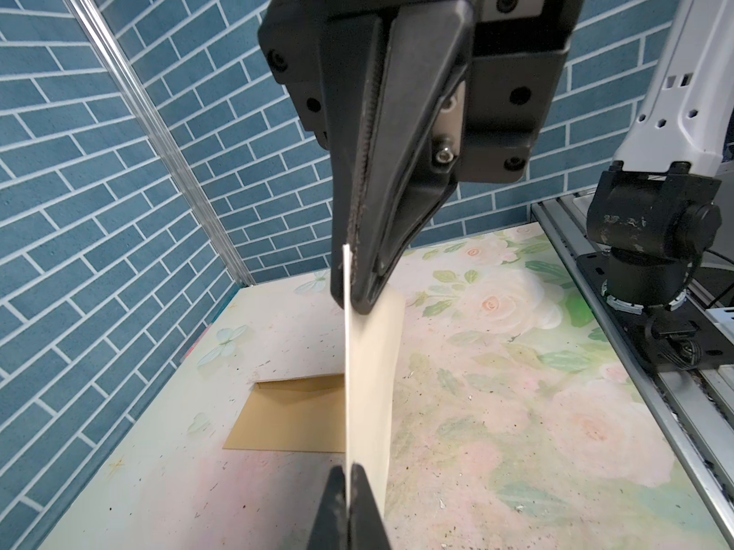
**Question:** The spot at pixel <469, 420> and the mustard-yellow envelope near <292, 419>: which is further from the camera?
**Answer:** When the spot at pixel <469, 420> and the mustard-yellow envelope near <292, 419> are compared by camera distance, the farther is the mustard-yellow envelope near <292, 419>.

**Question:** Which of the spot at pixel <479, 153> and the spot at pixel <95, 79> is at the greater distance from the camera?
**Answer:** In this photo, of the spot at pixel <479, 153> and the spot at pixel <95, 79>, the more distant one is the spot at pixel <95, 79>.

**Question:** Which is nearer in depth, the spot at pixel <99, 74> or the spot at pixel <416, 458>?
**Answer:** Between the spot at pixel <99, 74> and the spot at pixel <416, 458>, the lens is nearest to the spot at pixel <416, 458>.

**Question:** Of the spot at pixel <288, 281> and the spot at pixel <362, 77>, which has the smaller depth?
**Answer:** Between the spot at pixel <288, 281> and the spot at pixel <362, 77>, the one that comes first in depth is the spot at pixel <362, 77>.

